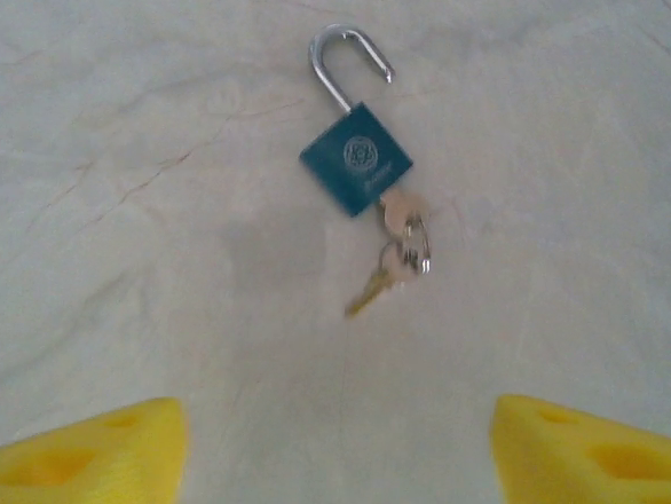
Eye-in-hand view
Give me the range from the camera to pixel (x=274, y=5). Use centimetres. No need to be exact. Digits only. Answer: 13
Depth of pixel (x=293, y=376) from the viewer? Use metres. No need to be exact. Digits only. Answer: 0.14
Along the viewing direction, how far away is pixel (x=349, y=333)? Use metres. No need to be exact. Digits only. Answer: 0.14
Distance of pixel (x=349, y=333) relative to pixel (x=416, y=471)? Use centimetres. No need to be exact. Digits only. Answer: 5
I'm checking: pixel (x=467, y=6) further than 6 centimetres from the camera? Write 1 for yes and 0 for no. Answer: 1
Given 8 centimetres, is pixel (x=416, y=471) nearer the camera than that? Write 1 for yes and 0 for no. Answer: 0
